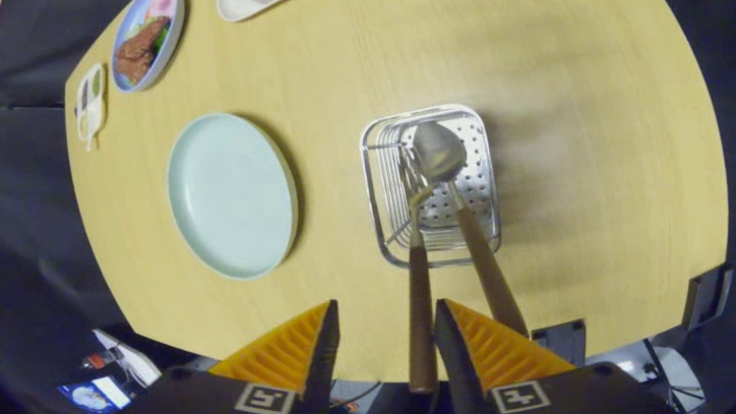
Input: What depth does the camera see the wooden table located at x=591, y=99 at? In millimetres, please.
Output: approximately 207 millimetres
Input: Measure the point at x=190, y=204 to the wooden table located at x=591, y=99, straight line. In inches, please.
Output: approximately 17.8 inches
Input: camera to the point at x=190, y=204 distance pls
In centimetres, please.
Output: approximately 37.4 centimetres
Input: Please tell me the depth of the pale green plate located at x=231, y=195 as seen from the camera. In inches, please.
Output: approximately 13.7 inches
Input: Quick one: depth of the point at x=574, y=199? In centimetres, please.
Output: approximately 23.0 centimetres
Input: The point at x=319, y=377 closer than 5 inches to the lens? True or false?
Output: true
